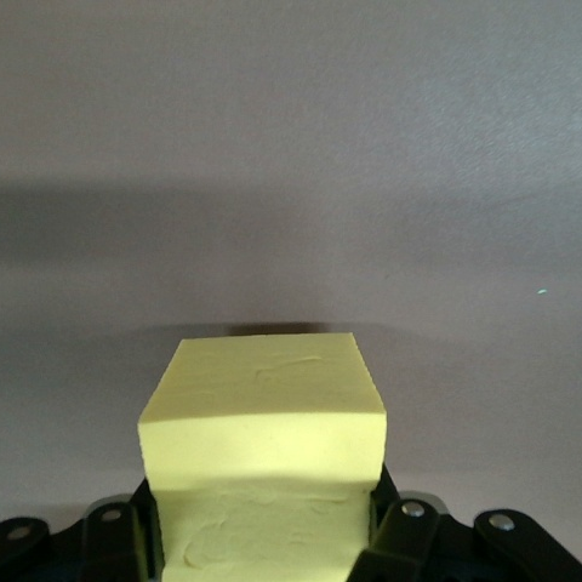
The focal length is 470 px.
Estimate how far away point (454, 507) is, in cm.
21.6
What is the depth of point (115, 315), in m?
0.195
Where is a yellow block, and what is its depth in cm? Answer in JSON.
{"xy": [263, 427], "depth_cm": 11.5}
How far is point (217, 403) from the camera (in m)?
0.121
